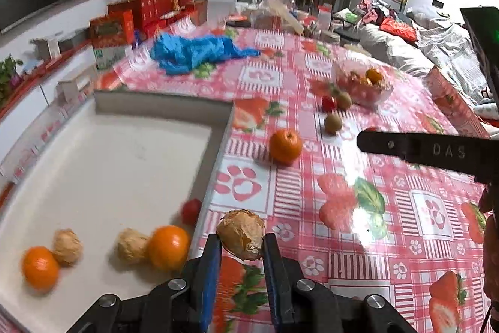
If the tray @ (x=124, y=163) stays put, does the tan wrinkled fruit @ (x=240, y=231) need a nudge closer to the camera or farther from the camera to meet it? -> farther
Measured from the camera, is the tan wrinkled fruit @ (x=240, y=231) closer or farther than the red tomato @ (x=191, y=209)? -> closer
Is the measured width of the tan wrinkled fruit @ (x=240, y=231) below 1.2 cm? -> no
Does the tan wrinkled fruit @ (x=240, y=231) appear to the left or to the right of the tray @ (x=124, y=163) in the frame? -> right
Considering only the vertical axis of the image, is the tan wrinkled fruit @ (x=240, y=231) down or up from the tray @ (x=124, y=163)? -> down
